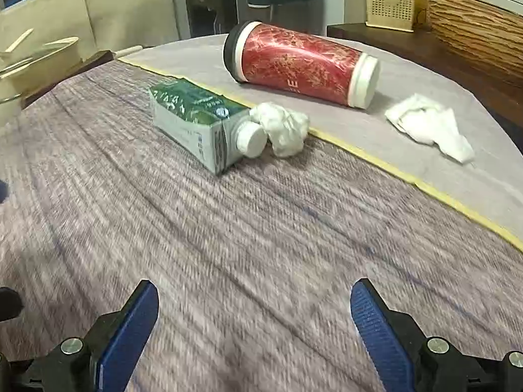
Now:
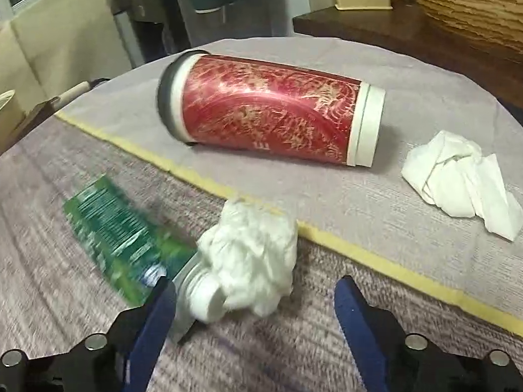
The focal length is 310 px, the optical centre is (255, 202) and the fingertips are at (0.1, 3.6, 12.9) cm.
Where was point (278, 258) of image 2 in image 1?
[296, 124]
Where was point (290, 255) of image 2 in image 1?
[304, 127]
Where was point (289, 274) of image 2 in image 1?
[302, 136]
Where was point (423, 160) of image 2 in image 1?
[400, 107]
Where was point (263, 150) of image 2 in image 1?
[293, 88]
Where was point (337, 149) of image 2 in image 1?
[341, 88]
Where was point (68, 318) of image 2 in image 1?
[128, 164]
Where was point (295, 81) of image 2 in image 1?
[321, 44]
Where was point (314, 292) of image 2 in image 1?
[316, 160]
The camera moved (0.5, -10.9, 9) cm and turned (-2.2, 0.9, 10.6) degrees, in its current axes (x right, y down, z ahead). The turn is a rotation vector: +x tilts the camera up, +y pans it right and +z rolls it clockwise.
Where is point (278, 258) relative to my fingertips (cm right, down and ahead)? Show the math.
Match in image 1: (296, 124)
Lens distortion: small
Corrected for the turn = (296, 124) rotated by (2.2, -0.9, -10.6) degrees = (275, 106)
Parallax in y = 106 − 258 = -152 px
Pixels from centre = 106 − 202 = -96 px
Depth = (focal length × move down − pixels from centre × move ahead) / parallax = (310 × (-10.9) − (-96) × 9) / (-152) = (-3379 − (-864)) / (-152) = -2515 / (-152) = 16.5 cm
Right of the camera = (x − centre x) × depth / focal length = (278 − 255) × 16.5 / 310 = 1.2 cm
Down from the camera = (y − centre y) × depth / focal length = (258 − 202) × 16.5 / 310 = 3.0 cm
From the fingertips = (right, down, depth) − fingertips = (1.2, 3.0, 16.5) − (0.1, 3.6, 12.9) = (1.1, -0.6, 3.6) cm
Between the fingers? no
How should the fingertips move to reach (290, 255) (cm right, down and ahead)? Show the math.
Match in image 1: (304, 127)
Lens distortion: small
Corrected for the turn = (304, 127) rotated by (2.2, -0.9, -10.6) degrees = (284, 107)
Parallax in y = 107 − 255 = -148 px
Pixels from centre = 107 − 202 = -95 px
Depth = (focal length × move down − pixels from centre × move ahead) / parallax = (310 × (-10.9) − (-95) × 9) / (-148) = (-3379 − (-855)) / (-148) = -2524 / (-148) = 17.1 cm
Right of the camera = (x − centre x) × depth / focal length = (290 − 255) × 17.1 / 310 = 1.9 cm
Down from the camera = (y − centre y) × depth / focal length = (255 − 202) × 17.1 / 310 = 2.9 cm
From the fingertips = (right, down, depth) − fingertips = (1.9, 2.9, 17.1) − (0.1, 3.6, 12.9) = (1.8, -0.7, 4.2) cm
Between the fingers? no
